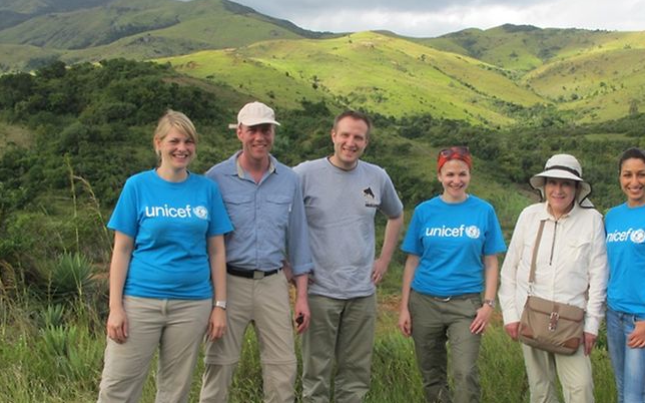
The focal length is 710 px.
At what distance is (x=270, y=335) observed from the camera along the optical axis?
155 inches

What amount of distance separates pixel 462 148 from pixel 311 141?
32123 millimetres

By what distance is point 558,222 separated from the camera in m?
3.88

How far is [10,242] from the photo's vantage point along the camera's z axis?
7.03m

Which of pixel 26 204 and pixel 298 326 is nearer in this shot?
pixel 298 326

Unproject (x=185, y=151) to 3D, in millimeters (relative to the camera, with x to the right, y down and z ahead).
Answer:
(-679, -248, 3625)

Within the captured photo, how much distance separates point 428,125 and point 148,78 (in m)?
31.3

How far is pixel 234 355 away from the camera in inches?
153

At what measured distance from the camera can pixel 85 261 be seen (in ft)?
24.5

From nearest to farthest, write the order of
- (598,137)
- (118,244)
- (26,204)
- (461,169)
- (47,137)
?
(118,244) < (461,169) < (26,204) < (47,137) < (598,137)

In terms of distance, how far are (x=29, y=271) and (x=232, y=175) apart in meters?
4.16

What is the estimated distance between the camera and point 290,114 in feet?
150

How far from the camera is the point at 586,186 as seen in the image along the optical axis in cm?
388

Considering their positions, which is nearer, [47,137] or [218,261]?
[218,261]

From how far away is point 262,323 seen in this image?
3927mm

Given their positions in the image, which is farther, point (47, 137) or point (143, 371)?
point (47, 137)

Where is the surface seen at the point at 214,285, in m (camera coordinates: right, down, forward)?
(-0.55, 0.43, 3.73)

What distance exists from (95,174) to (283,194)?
80.1 ft

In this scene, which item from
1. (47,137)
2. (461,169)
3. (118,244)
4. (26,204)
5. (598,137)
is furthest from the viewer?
(598,137)

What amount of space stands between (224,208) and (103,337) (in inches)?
96.7

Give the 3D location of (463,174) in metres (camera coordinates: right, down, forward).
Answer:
(0.83, -0.16, 4.17)

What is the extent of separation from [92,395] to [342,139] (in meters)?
2.31

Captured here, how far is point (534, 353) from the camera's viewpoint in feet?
12.9
